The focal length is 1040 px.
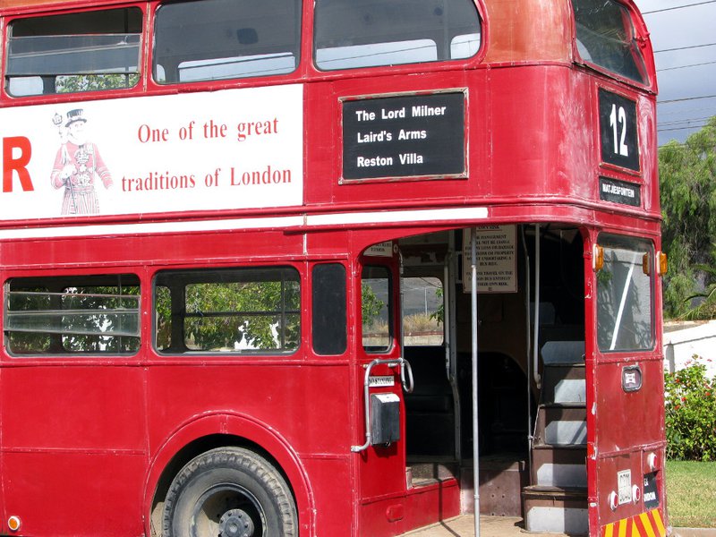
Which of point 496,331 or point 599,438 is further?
point 496,331

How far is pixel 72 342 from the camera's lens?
8047mm

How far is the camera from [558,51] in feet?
22.9

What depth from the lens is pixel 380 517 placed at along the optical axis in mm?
7324

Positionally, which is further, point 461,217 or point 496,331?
point 496,331

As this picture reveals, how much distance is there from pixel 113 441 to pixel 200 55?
2924mm

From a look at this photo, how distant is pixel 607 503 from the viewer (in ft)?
23.2

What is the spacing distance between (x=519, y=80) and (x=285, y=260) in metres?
2.03

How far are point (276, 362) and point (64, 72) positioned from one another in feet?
9.36

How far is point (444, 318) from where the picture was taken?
29.5 feet

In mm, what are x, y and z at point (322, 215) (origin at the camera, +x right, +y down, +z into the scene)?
(-247, -372, 7301)

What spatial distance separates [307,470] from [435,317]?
2311 millimetres

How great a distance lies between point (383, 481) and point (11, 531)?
294 cm

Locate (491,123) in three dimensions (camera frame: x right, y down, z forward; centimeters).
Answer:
(89, -97, 698)

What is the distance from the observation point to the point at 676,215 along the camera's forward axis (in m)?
36.6

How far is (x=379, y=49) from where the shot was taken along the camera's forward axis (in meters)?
7.26

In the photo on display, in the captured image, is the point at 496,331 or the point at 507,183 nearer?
the point at 507,183

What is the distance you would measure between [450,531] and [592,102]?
129 inches

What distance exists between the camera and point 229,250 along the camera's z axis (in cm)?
750

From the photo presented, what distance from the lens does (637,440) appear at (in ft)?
24.6

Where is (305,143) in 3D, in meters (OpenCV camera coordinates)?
(-0.37, -0.88, 7.38)
